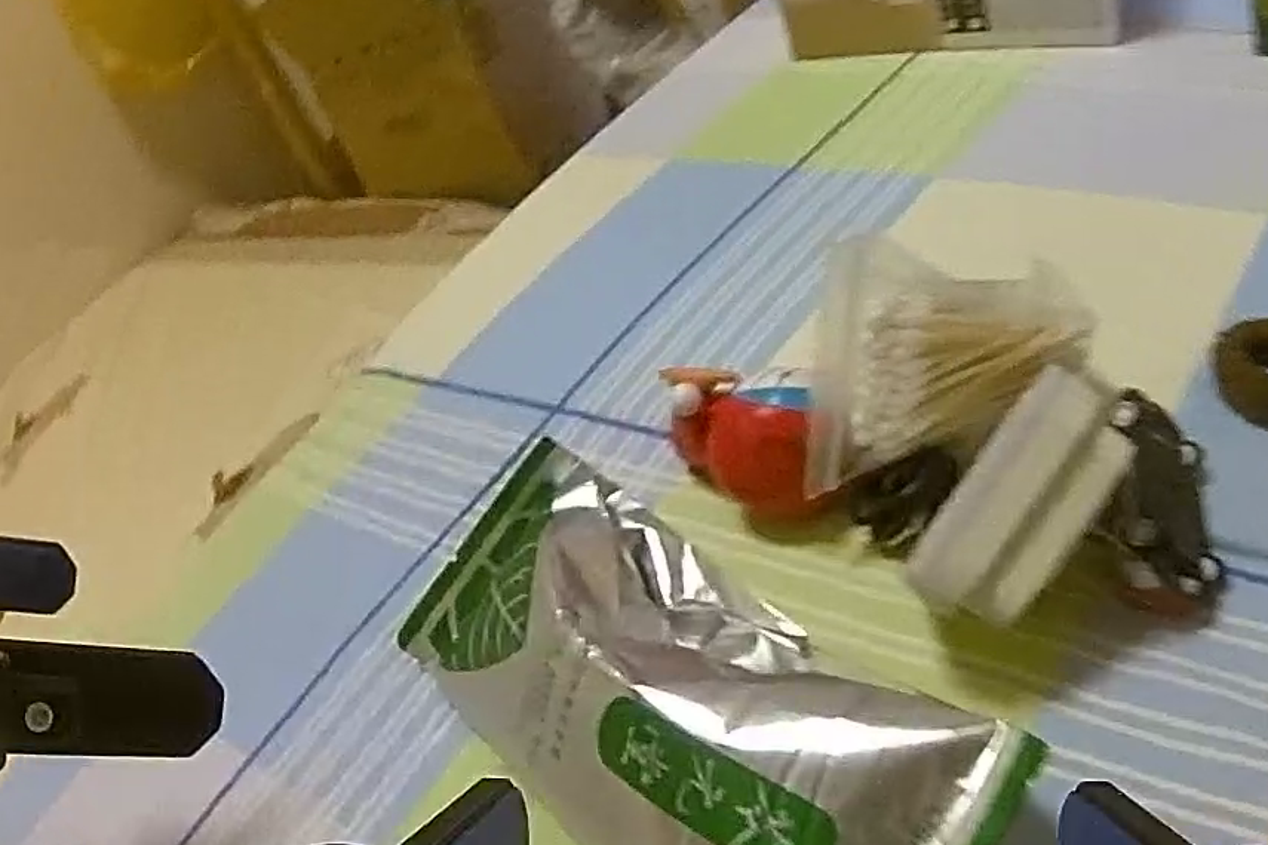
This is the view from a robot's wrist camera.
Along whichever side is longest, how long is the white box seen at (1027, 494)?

Around 6.6 cm

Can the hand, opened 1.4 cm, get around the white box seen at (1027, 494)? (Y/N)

N

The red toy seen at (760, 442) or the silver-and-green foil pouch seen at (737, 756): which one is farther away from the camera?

The red toy

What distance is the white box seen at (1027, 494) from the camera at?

Around 24.7 cm

